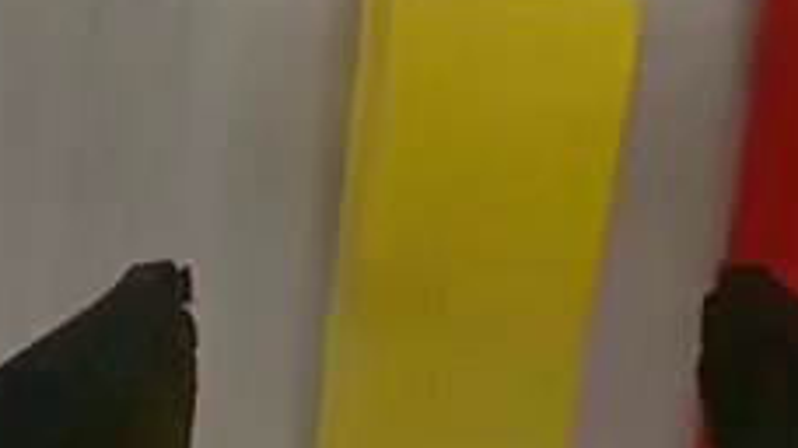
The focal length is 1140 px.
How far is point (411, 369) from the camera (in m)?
0.12
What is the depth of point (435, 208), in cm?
11.3
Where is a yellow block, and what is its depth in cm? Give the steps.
Pixel: (470, 299)
Endpoints: (331, 293), (589, 321)
Span in the image = sqrt((589 - 331)^2 + (321 - 293)^2) = 260 px
Physical span: about 2.7 cm
Depth = focal length * physical span / span in the image = 1140 * 2.7 / 260 = 11.8 cm
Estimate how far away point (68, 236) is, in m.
0.12
